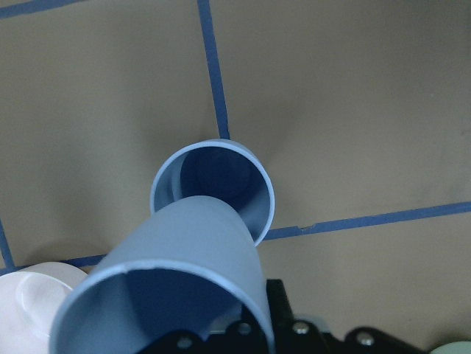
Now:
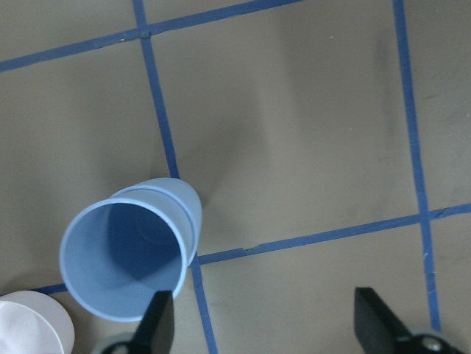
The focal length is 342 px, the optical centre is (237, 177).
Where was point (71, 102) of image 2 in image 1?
[111, 51]
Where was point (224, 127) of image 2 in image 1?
[286, 86]
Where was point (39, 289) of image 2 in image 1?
[68, 261]
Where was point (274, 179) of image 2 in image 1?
[339, 150]
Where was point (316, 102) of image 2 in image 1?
[397, 60]
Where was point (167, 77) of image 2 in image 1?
[224, 24]
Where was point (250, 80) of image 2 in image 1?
[321, 32]
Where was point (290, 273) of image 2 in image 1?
[349, 257]
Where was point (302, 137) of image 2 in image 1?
[377, 102]
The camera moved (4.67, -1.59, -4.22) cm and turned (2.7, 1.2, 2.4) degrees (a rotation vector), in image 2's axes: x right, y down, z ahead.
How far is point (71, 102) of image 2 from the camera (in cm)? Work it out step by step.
Match in image 1: (111, 51)
Lens distortion: small
Without the rotation = (111, 51) rotated by (-2.7, -1.2, -2.4) degrees = (100, 74)
Disparity in x = 100 - 71 = 29 px
Pixels from centre = 100 - 237 = -137 px
Depth = (focal length * move right - pixels from centre * move ahead) / disparity = (342 * 4.67 - (-137) * (-4.22)) / 29 = (1597.14 - 578.14) / 29 = 1019 / 29 = 35.1 cm
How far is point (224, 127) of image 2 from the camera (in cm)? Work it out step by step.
Match in image 1: (286, 86)
Lens distortion: small
Without the rotation = (286, 86) rotated by (-2.7, -1.2, -2.4) degrees = (275, 101)
Disparity in x = 275 - 224 = 51 px
Pixels from centre = 275 - 237 = 38 px
Depth = (focal length * move right - pixels from centre * move ahead) / disparity = (342 * 4.67 - 38 * (-4.22)) / 51 = (1597.14 - (-160.36)) / 51 = 1757.5 / 51 = 34.5 cm
